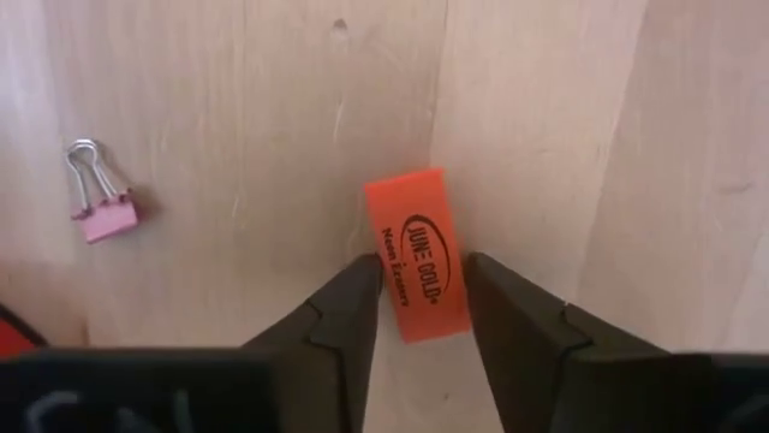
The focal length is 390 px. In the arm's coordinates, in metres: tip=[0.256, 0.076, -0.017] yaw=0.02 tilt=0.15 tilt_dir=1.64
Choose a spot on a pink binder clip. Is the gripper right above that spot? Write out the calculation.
Pink binder clip: pixel (99, 207)
Going straight down, the gripper lands at: (421, 281)
Error right in the picture ≈ -0.083 m
Error up in the picture ≈ 0.023 m
Picture right, in the arm's axes = (cos(yaw), sin(yaw)) = (cos(0.02), sin(0.02)) = (1.000, 0.020)
Picture up, in the arm's axes = (-sin(yaw), cos(yaw)) = (-0.020, 1.000)
Move = error right * picture right + error up * picture up = -0.083 * (1.000, 0.020) + 0.023 * (-0.020, 1.000) = (-0.083, 0.021) m
Goal = tip + move = (0.256, 0.076) + (-0.083, 0.021) = (0.173, 0.097) m
Length of the move = sqrt((-0.083)^2 + 0.021^2) = 0.086 m
Lined up (within 0.02 m)? 0.086 >= 0.02, so no
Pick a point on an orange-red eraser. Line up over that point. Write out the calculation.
Orange-red eraser: pixel (415, 247)
Going straight down, the gripper lands at: (421, 281)
Error right in the picture ≈ -0.003 m
Error up in the picture ≈ 0.013 m
Picture right, in the arm's axes = (cos(yaw), sin(yaw)) = (cos(0.02), sin(0.02)) = (1.000, 0.020)
Picture up, in the arm's axes = (-sin(yaw), cos(yaw)) = (-0.020, 1.000)
Move = error right * picture right + error up * picture up = -0.003 * (1.000, 0.020) + 0.013 * (-0.020, 1.000) = (-0.003, 0.013) m
Goal = tip + move = (0.256, 0.076) + (-0.003, 0.013) = (0.253, 0.089) m
Length of the move = sqrt((-0.003)^2 + 0.013^2) = 0.013 m
Already lined up (within 0.02 m)? 0.013 < 0.02, so yes
